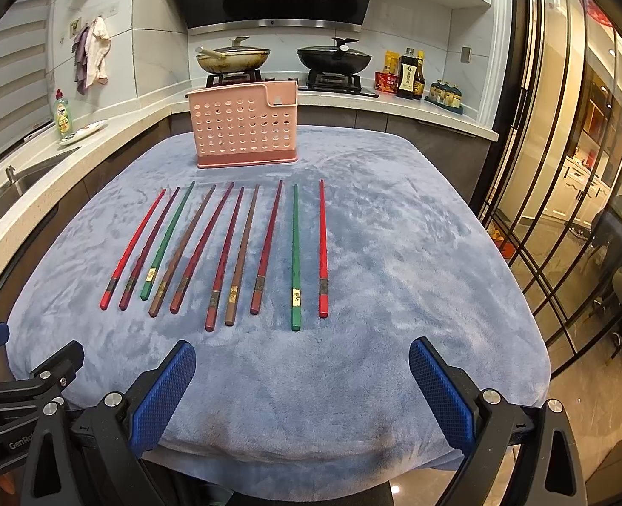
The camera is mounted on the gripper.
Q1. the depth at the surface at (223,243)? Answer in a sentence.
A1. The camera is separated from the surface at (223,243) by 282 mm.

Q2. Next: the surface at (218,420) or the surface at (340,290), which is closer to the camera? Answer in a sentence.
A2. Of the surface at (218,420) and the surface at (340,290), the lower depth value goes to the surface at (218,420).

Q3. If I'm looking through this camera, how far away is the surface at (105,191)? Answer in a sentence.
A3. From where the picture was taken, the surface at (105,191) is about 389 mm away.

Q4. Say whether the surface at (217,383) is located less than 93 mm from the camera that shot this. True or false?
A4. False.

Q5. Which object lies further away from the lens, the surface at (426,219) or the surface at (98,265)? Answer in a sentence.
A5. Of the surface at (426,219) and the surface at (98,265), the more distant from the viewpoint is the surface at (426,219).

